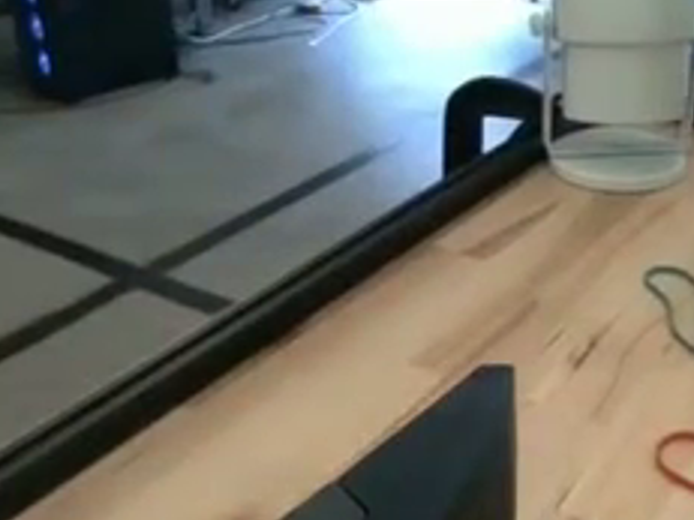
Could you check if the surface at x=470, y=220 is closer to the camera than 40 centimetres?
No.
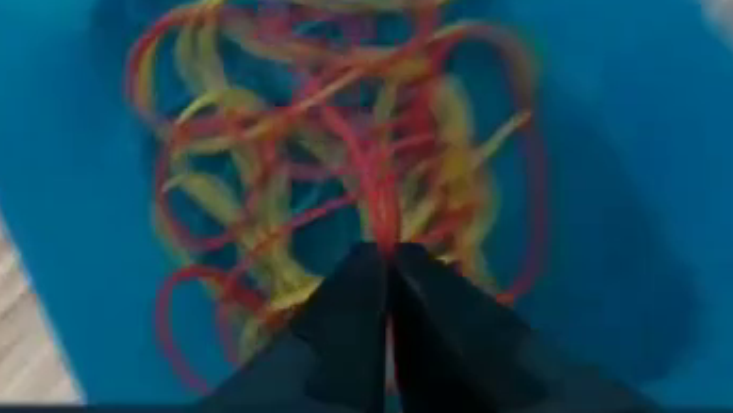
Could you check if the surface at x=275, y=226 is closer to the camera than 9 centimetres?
No.
